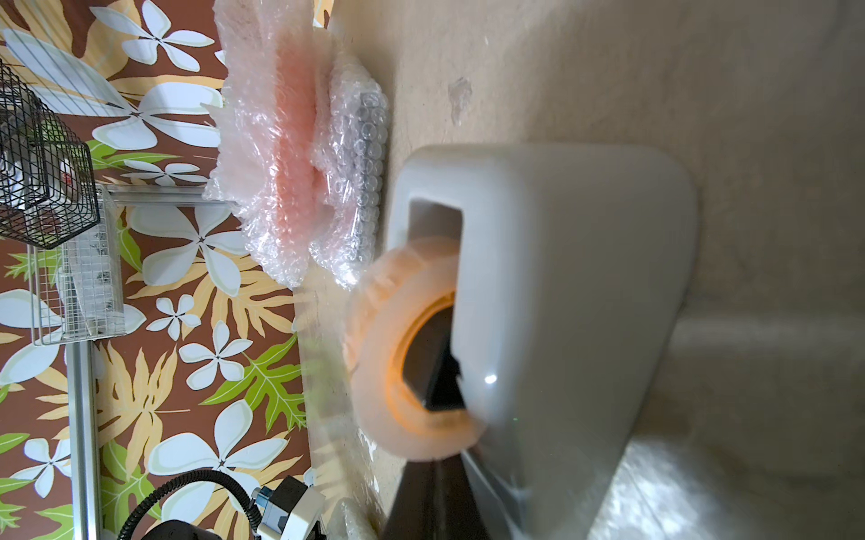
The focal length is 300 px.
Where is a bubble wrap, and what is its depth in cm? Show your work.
Pixel: (349, 158)
Edges: (316, 166), (382, 173)
Apparent size = sqrt((382 - 316)^2 + (173 - 166)^2) = 66 px
Real size ≈ 4.1 cm
Distance from the camera = focal length * real size / apparent size = 300 * 4.1 / 66 = 18.6 cm
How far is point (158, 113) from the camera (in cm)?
45.8
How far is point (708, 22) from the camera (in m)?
0.062
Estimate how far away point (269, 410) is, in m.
0.783
